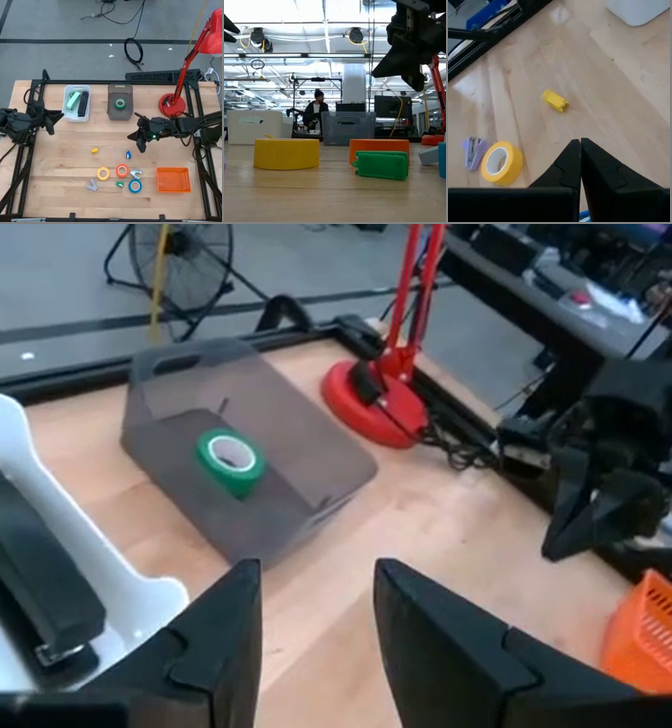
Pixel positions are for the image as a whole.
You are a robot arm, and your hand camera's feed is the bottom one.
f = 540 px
> Test item: indicate whether the green roll seen at x=228, y=458 is located left or right of the gripper.
left
> left or right of the jaws: the stapler seen at x=19, y=563
left
> How much does the wrist need to advance for the fingertips to be even with the green roll seen at x=228, y=458?
approx. 355 mm
> How far does the hand have to reach forward to get level with the stapler seen at x=19, y=563?
approx. 159 mm
